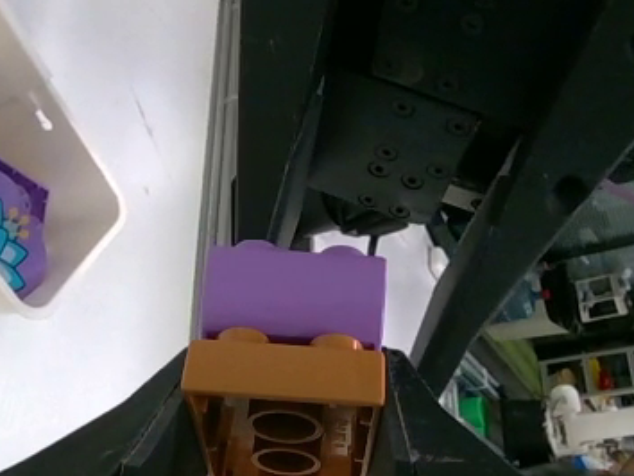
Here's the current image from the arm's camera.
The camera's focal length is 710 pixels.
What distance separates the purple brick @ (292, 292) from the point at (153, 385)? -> Around 2.9cm.
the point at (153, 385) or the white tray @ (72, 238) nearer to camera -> The point at (153, 385).
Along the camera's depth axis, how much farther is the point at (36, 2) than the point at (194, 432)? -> Around 31.3cm.
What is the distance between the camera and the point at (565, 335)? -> Around 501.2cm.
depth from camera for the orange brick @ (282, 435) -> Around 12.3cm.
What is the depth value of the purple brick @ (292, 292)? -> Around 12.3cm.
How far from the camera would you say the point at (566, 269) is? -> Around 453.7cm.
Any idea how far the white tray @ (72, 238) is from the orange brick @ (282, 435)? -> Around 26.1cm.
